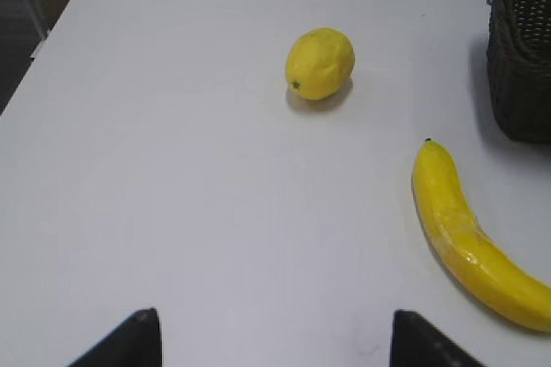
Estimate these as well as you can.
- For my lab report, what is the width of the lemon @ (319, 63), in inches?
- 2.9 inches.
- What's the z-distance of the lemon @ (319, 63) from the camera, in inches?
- 17.7 inches.
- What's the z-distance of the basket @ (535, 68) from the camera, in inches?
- 15.7 inches.
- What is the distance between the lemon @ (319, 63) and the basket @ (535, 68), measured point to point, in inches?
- 7.2 inches.
